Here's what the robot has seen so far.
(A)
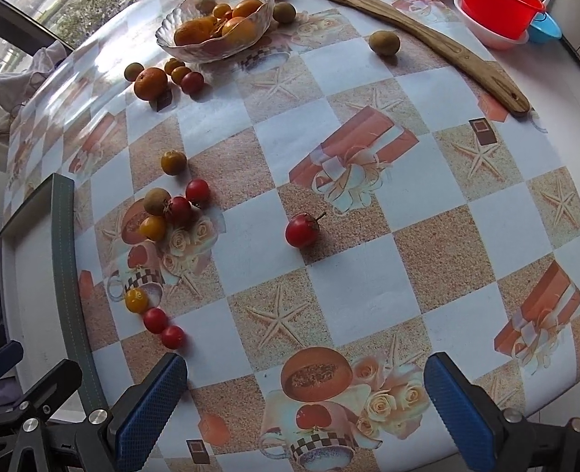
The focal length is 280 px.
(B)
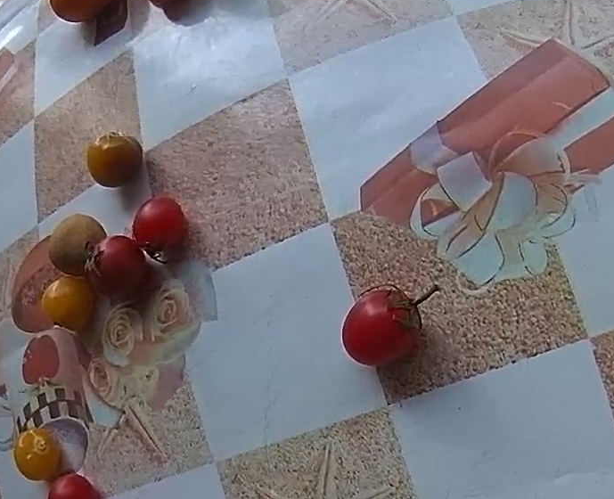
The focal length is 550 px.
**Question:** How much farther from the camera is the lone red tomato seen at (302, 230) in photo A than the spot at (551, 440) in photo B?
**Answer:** 41mm.

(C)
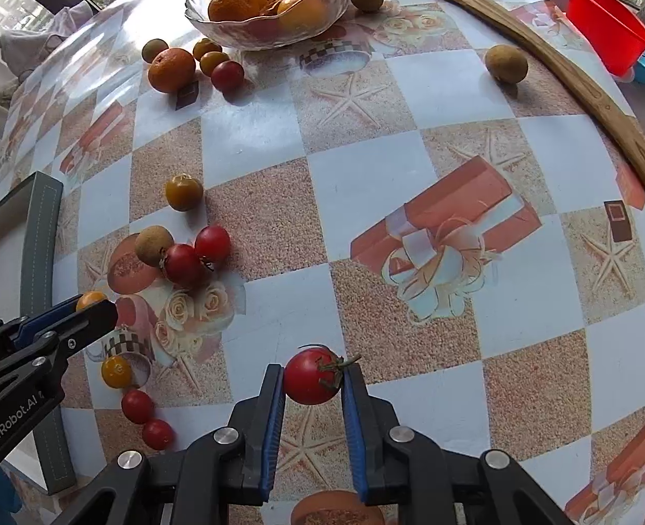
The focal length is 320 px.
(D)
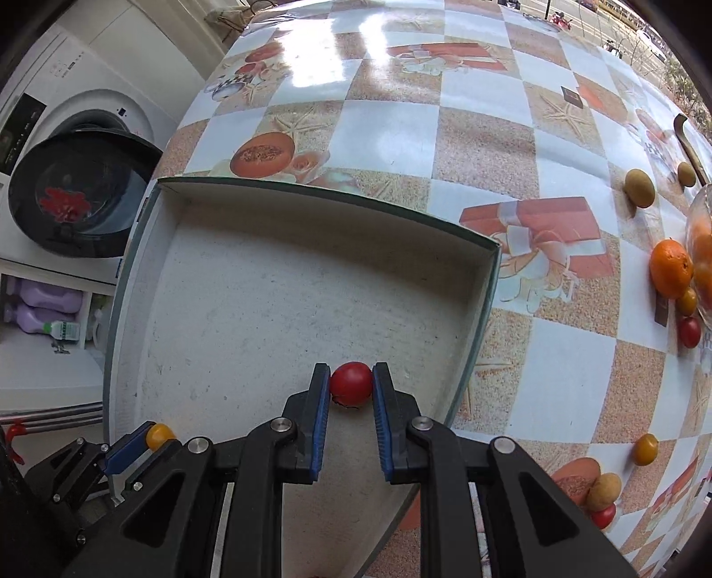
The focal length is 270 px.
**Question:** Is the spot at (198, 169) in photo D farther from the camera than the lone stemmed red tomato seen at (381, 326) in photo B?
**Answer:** Yes.

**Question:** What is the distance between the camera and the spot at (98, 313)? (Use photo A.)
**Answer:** 237mm.

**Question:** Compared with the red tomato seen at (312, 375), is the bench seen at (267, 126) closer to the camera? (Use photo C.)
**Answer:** No.

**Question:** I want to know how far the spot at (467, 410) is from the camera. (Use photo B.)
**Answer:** 154mm.

